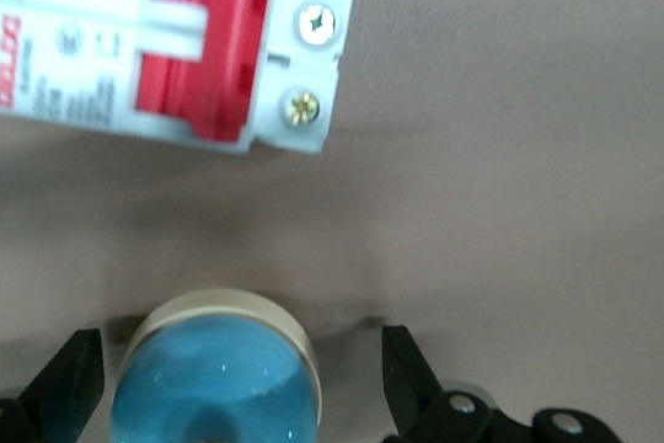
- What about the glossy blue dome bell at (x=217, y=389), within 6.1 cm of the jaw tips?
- Yes
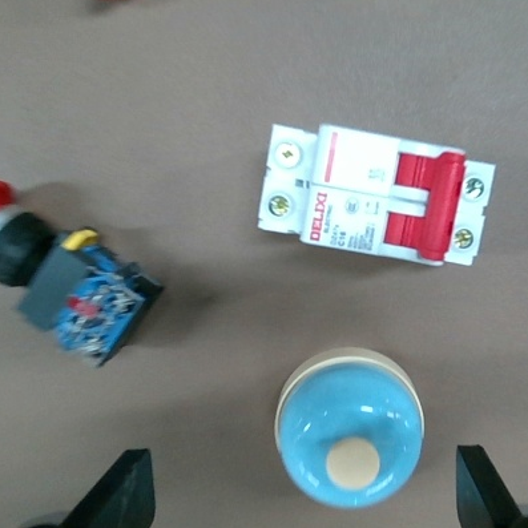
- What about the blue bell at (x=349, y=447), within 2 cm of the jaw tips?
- No
